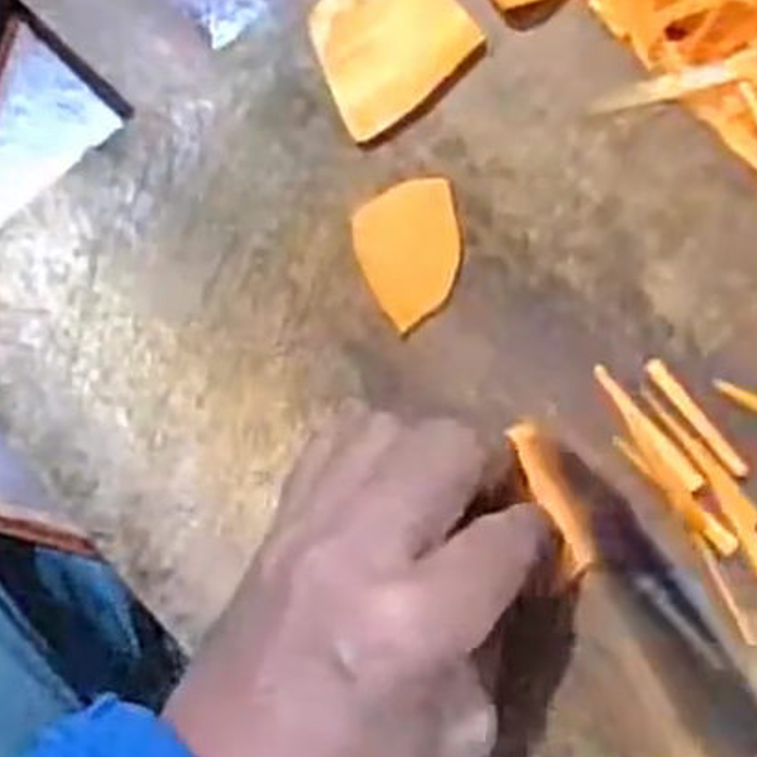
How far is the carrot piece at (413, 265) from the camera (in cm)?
43.7
